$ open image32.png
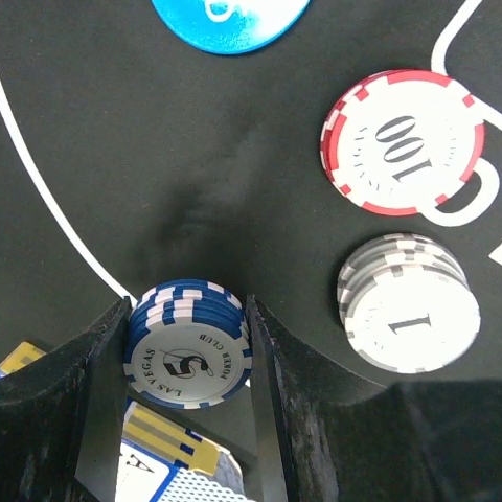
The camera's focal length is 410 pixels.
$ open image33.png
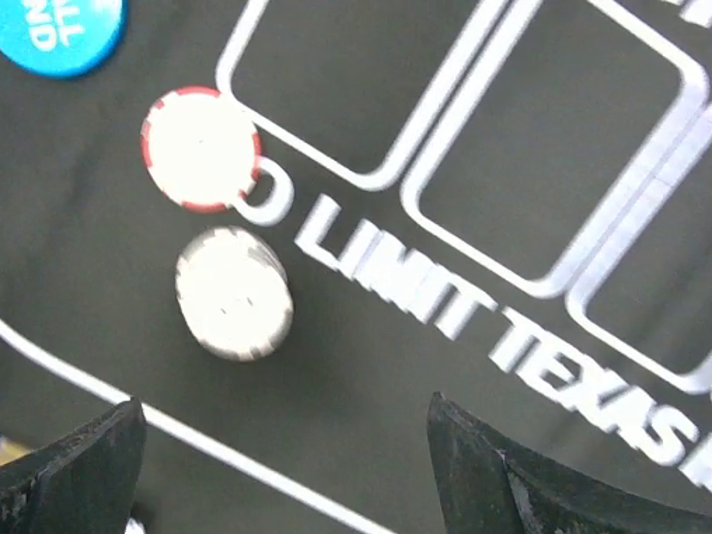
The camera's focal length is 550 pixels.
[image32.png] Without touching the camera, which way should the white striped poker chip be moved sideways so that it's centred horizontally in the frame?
Left

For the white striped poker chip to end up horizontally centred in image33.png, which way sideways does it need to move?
Right

